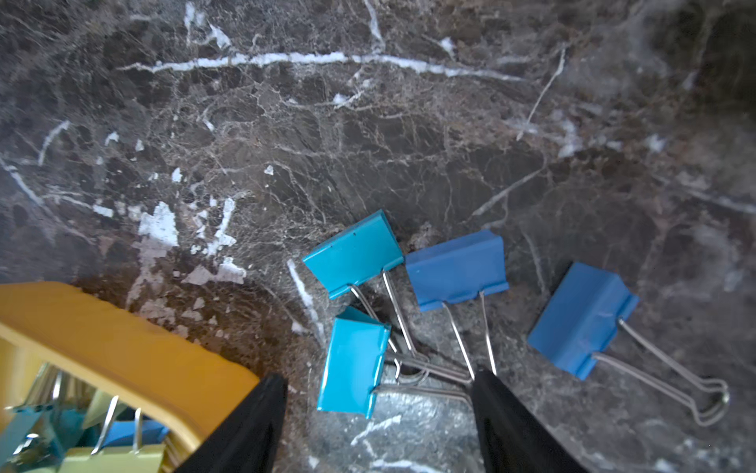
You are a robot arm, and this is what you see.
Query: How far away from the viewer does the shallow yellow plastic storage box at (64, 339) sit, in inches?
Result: 5.3 inches or so.
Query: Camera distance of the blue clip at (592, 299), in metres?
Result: I'd say 0.131 metres.
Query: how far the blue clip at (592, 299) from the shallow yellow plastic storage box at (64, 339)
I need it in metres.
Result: Roughly 0.267 metres in a straight line.
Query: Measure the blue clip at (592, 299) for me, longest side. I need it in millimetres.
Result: Somewhere around 50 millimetres.
